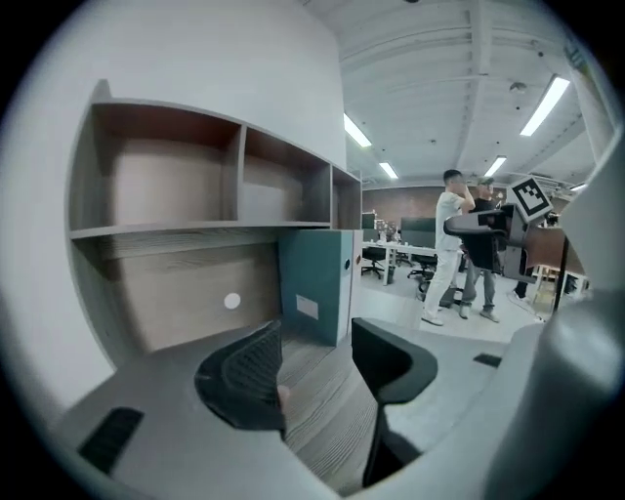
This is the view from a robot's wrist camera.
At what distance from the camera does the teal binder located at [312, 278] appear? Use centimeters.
40.7 cm, roughly.
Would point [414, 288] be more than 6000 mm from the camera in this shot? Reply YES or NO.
NO
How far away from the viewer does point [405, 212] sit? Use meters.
Close to 4.117 m.
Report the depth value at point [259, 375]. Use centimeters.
Looks like 6.2 cm.
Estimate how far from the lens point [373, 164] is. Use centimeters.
Looks like 357.9 cm.
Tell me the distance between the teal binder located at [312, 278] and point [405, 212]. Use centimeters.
I get 483.8 cm.
